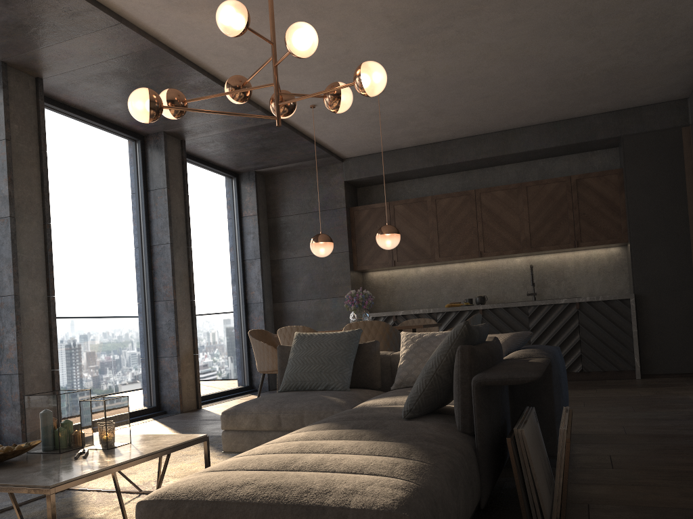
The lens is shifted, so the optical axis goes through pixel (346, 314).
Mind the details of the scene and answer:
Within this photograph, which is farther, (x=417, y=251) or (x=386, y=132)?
(x=417, y=251)

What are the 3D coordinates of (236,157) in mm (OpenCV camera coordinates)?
(-1373, -1964, 7461)

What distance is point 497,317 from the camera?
283 inches

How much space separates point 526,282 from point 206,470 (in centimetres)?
639

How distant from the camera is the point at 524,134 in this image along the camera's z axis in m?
7.17

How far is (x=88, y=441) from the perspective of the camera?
2.68 meters

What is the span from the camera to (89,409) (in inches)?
105

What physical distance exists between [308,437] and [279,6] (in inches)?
127

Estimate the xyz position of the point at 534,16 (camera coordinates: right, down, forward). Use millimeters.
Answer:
(1432, -2265, 4541)

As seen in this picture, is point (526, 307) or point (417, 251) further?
point (417, 251)

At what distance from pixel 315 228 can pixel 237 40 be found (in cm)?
372

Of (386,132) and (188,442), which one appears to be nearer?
(188,442)

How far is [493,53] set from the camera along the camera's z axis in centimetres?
513

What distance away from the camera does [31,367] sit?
467cm

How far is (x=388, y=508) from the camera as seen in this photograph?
1493 mm

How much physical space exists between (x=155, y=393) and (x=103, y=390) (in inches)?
28.0

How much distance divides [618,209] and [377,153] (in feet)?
9.95

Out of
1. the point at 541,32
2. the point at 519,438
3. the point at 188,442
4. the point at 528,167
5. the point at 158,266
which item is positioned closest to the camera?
the point at 519,438

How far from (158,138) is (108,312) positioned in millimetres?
1969

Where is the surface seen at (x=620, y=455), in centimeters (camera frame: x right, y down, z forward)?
(148, 77, 324)

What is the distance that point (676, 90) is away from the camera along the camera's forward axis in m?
6.31

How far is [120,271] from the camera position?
19.8 ft

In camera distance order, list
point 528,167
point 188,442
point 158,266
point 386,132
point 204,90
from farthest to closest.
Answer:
1. point 528,167
2. point 386,132
3. point 158,266
4. point 204,90
5. point 188,442
